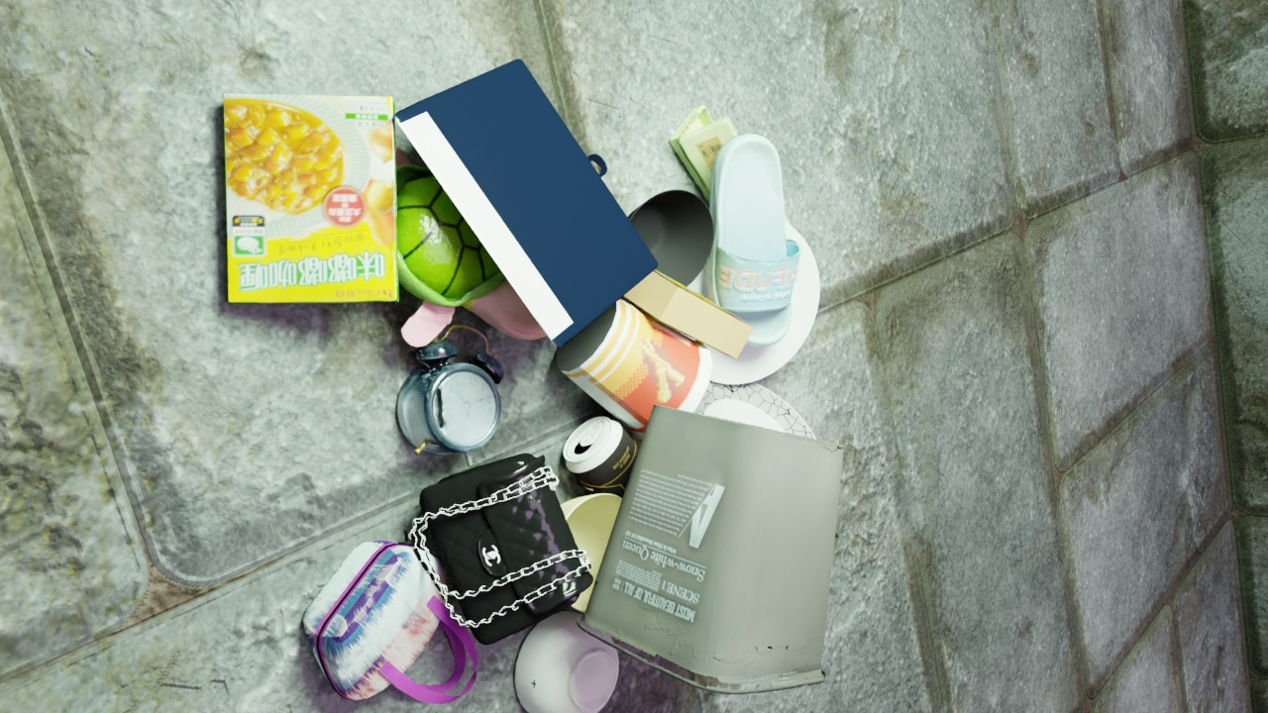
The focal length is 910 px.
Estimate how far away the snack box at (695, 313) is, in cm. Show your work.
Edges: (636, 284), (745, 345)
Actual span ~ 13.4 cm
Span in pixels = sqrt((745 - 636)**2 + (345 - 284)**2) = 125 px
Depth = focal length * actual span / span in pixels = 910 * 13.4 / 125 = 97.6 cm
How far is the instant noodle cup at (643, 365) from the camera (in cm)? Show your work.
Edges: (590, 323), (694, 411)
Actual span ~ 14.2 cm
Span in pixels = sqrt((694 - 590)**2 + (411 - 323)**2) = 136 px
Depth = focal length * actual span / span in pixels = 910 * 14.2 / 136 = 95.0 cm
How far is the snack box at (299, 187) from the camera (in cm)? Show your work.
Edges: (310, 95), (310, 302)
Actual span ~ 16.8 cm
Span in pixels = 302 - 95 = 207 px
Depth = focal length * actual span / span in pixels = 910 * 16.8 / 207 = 73.9 cm
